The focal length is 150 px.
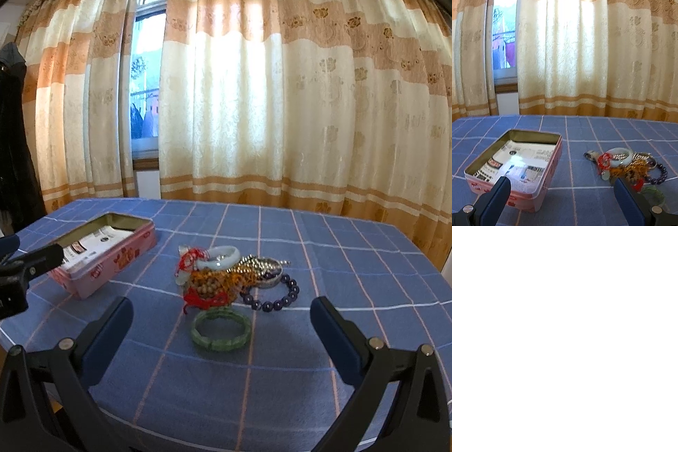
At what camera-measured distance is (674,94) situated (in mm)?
987

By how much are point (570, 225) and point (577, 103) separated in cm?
80.8

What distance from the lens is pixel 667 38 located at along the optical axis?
2.800 ft

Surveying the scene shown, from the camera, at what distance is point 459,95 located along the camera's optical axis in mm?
809

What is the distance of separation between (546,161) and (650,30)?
1035mm

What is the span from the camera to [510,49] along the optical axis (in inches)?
39.16

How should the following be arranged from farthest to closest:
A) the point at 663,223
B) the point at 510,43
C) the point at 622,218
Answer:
1. the point at 510,43
2. the point at 622,218
3. the point at 663,223

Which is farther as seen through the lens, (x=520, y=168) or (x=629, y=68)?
(x=629, y=68)

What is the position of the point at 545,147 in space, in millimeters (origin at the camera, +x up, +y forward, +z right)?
(-89, 372, -50)

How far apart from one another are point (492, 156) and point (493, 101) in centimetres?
71.0

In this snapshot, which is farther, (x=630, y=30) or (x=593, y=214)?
(x=630, y=30)

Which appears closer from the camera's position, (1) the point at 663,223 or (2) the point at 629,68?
(1) the point at 663,223

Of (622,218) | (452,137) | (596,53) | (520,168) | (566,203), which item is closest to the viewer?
(622,218)

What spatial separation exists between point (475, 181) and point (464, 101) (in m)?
0.796

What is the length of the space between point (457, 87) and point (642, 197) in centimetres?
107.4

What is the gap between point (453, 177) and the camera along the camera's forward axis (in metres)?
0.240

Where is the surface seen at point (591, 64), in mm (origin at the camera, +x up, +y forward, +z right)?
(315, 910, 167)

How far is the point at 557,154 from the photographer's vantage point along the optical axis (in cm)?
30.9

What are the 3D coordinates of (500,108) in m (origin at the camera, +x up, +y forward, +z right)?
(0.046, 1.001, -0.465)

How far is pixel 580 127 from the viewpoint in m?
0.512

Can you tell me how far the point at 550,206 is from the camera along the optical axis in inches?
8.20

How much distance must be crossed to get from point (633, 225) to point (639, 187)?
0.692ft

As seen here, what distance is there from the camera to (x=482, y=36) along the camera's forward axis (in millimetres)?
713
